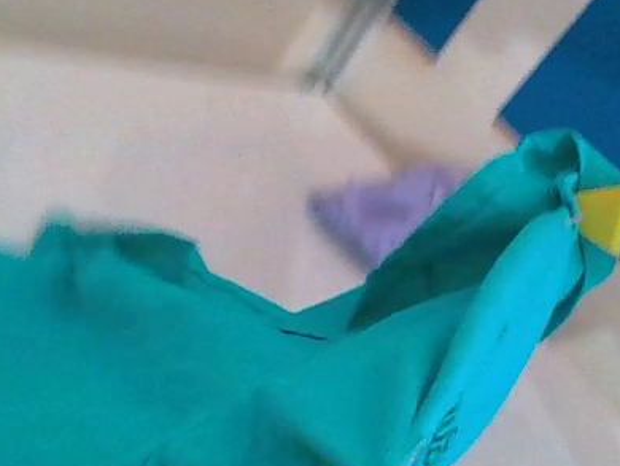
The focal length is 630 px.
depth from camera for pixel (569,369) 680mm
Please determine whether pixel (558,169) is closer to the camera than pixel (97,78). yes
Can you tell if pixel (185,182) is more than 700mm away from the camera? no
